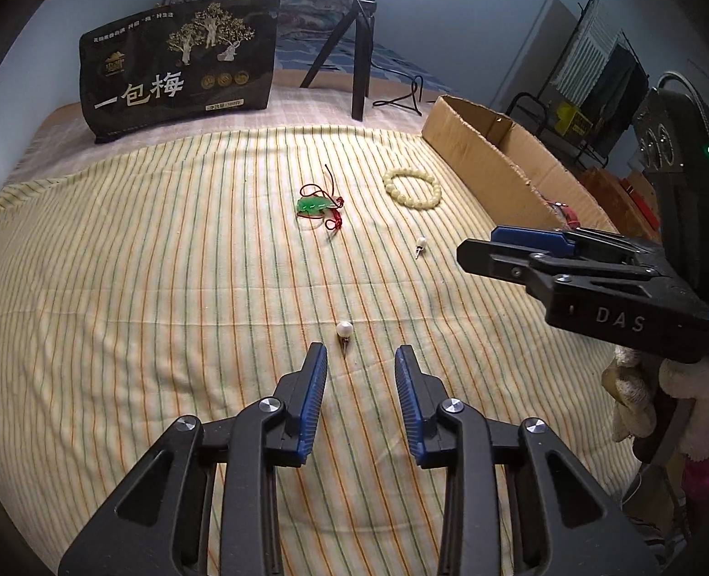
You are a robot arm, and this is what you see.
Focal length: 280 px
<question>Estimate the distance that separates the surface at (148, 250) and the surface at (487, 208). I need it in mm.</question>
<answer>299 millimeters</answer>
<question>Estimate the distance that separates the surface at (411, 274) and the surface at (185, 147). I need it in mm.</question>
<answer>235 millimeters</answer>
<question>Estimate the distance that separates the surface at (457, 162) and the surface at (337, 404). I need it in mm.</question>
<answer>272 millimeters</answer>
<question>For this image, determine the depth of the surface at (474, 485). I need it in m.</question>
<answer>0.047 meters</answer>
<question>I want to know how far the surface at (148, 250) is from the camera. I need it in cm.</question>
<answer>14.7 centimeters</answer>
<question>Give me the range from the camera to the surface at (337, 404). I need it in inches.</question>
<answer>5.2 inches</answer>
